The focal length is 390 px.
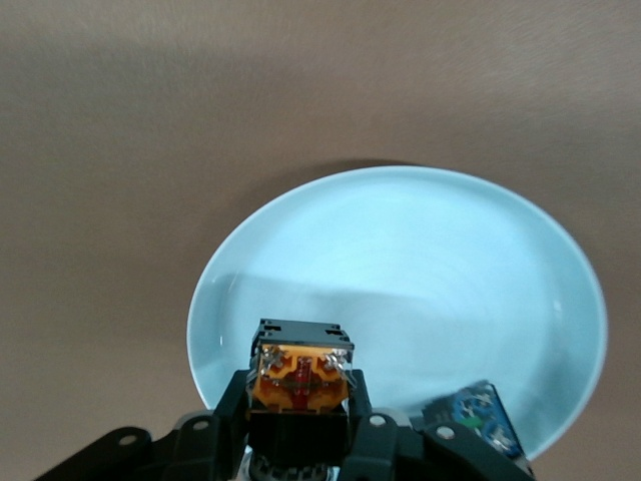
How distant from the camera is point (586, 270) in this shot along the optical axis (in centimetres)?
15.1

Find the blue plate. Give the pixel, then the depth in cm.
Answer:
(401, 282), 17.6 cm

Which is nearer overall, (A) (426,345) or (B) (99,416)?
(A) (426,345)

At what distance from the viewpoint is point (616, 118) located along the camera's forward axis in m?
0.15

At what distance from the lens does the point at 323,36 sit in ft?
0.46

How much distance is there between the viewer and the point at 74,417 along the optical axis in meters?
0.23

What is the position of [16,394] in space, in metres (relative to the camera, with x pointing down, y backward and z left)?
(0.087, -0.224, 0.179)

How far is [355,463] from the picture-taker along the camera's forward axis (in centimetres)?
9.1

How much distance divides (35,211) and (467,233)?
194mm

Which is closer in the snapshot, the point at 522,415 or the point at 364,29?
the point at 364,29

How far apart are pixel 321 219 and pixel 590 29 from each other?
0.12 metres

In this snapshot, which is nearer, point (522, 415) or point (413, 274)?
point (413, 274)

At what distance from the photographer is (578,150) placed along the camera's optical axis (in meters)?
0.15

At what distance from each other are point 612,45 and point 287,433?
174mm

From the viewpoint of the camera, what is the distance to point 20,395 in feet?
0.74

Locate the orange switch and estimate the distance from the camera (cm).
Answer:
(301, 374), 13.3 cm

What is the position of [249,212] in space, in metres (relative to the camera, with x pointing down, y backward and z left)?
(-0.014, -0.170, 0.032)

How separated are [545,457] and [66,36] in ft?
1.01

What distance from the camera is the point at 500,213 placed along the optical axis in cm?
15.5
